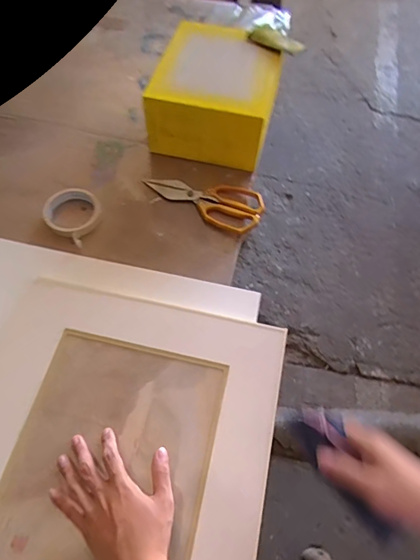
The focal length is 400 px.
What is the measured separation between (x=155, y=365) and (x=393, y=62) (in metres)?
2.426

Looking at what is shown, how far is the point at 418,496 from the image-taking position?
36.8 centimetres

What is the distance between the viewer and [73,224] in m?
0.684

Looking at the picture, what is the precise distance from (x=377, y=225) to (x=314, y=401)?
2.635 feet

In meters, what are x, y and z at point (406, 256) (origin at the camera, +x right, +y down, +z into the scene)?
(0.775, -0.091, 1.586)

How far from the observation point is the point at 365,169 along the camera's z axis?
1.825 metres

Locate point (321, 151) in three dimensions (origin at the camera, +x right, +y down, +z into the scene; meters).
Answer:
(0.521, -0.598, 1.869)

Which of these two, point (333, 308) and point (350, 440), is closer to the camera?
point (350, 440)

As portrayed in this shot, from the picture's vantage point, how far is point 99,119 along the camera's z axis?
0.840 meters

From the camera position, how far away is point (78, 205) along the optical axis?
716 millimetres

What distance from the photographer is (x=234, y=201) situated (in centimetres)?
73.2

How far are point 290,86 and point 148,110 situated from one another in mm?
1538

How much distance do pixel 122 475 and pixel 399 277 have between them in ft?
4.536

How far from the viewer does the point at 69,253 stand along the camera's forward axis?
65.7 cm

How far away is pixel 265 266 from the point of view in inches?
61.58

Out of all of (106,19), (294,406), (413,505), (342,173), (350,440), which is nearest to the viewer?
(413,505)

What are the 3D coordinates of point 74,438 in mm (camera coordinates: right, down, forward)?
(-172, 201, 509)

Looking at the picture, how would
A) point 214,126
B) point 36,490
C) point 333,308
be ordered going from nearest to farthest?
point 36,490, point 214,126, point 333,308

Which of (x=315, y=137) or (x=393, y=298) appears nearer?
(x=393, y=298)

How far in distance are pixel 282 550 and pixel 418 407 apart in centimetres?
61.3

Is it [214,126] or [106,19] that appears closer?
[214,126]

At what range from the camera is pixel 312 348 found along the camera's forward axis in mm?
1406

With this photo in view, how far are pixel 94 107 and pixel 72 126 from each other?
0.076m
